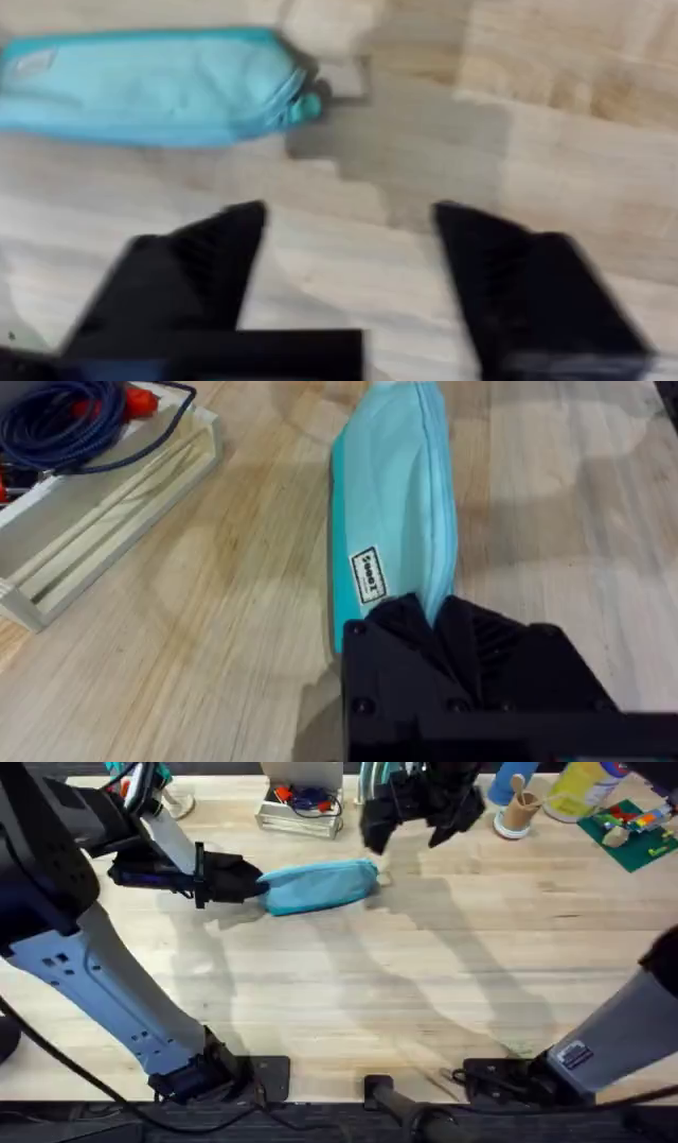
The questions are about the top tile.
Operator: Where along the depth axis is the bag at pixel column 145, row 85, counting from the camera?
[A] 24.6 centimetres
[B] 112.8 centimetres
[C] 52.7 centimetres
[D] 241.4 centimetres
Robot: [A]
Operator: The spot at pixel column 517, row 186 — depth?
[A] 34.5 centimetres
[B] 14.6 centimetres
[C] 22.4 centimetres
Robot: [A]
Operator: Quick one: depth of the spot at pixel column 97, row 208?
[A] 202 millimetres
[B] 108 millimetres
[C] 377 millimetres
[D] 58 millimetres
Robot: [C]
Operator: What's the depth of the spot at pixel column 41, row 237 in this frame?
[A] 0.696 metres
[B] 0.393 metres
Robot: [B]
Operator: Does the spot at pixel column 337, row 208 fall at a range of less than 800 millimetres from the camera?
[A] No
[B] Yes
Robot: [B]
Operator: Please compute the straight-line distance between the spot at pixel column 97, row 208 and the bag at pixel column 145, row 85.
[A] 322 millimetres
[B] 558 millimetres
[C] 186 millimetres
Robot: [C]
